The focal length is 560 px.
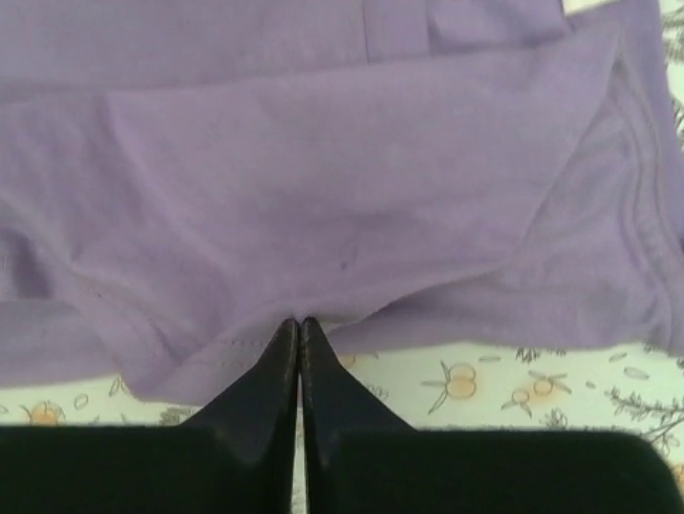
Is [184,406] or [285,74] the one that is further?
[184,406]

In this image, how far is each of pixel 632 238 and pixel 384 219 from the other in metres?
0.08

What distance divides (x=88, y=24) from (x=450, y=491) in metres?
0.20

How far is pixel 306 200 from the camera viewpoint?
187 millimetres

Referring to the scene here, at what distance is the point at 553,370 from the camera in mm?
212

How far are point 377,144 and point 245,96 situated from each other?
0.153ft

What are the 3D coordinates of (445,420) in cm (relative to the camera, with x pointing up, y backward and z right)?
(-6.4, -22.1, 4.0)

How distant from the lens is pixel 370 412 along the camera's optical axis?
87 mm

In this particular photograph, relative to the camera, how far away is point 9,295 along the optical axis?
0.17m

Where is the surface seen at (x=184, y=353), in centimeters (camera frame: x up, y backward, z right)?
(-3.5, -20.1, -5.8)

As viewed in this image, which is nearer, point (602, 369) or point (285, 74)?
point (285, 74)

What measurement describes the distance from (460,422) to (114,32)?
0.630 ft

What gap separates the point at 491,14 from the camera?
18.0cm

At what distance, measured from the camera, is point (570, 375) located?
0.697ft

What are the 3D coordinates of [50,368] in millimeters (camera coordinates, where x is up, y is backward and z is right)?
(-46, -224, -122)

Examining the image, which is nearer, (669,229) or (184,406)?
(669,229)

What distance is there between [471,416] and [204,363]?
0.344 feet

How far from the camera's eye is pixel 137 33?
0.19 m

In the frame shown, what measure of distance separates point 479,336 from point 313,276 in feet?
0.21

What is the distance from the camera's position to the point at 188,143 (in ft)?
0.61

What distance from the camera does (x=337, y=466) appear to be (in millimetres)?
34
